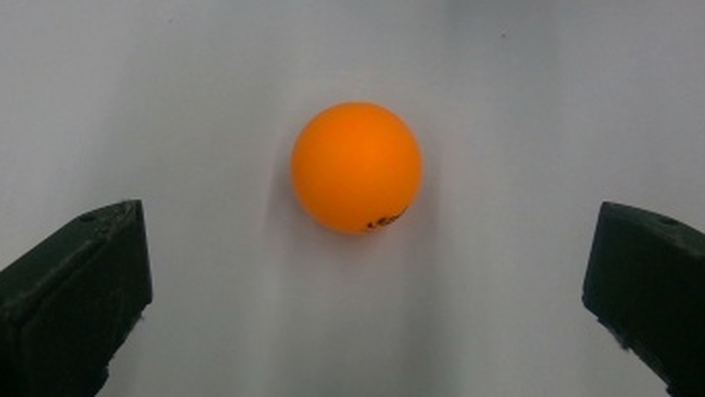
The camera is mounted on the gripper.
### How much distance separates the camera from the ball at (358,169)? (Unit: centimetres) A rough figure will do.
12cm

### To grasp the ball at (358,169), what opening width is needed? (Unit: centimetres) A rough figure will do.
4cm

